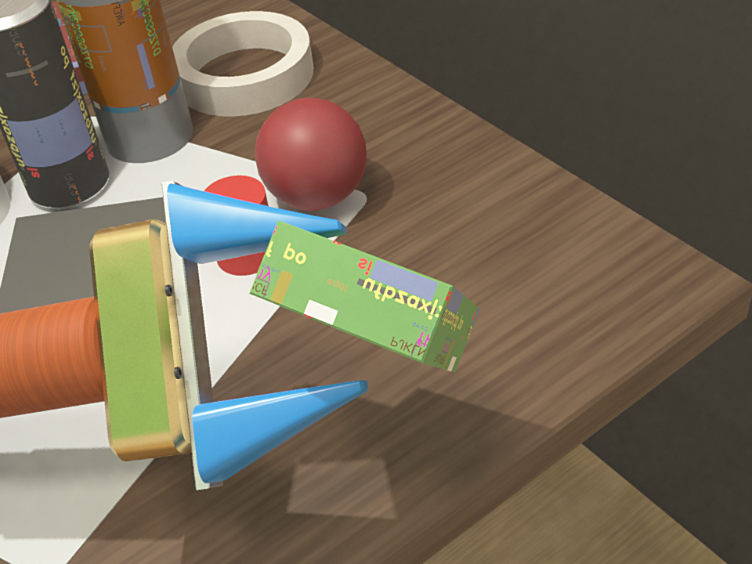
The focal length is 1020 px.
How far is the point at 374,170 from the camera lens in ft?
2.135

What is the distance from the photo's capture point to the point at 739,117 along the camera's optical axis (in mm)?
775

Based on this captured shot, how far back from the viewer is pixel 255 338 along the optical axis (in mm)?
554

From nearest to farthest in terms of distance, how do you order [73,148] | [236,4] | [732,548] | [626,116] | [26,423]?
[26,423], [73,148], [236,4], [626,116], [732,548]

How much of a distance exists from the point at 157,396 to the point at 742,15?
52.6 centimetres

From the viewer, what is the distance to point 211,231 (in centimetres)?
41.7

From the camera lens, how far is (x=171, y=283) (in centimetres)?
42.5

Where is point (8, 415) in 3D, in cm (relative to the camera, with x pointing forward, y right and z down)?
(43.9, -15.8, 5.7)

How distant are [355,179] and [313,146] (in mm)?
36

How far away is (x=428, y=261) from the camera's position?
58.5 cm

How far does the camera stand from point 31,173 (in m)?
0.627

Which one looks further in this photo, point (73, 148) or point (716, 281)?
point (73, 148)

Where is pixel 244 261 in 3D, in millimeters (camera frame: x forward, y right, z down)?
(582, -75, -12)

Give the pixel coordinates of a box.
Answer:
(366, 297)

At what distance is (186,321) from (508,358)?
0.597ft

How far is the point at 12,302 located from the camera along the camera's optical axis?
0.585 meters

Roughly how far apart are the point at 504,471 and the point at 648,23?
461mm

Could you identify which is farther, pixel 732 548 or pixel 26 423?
pixel 732 548
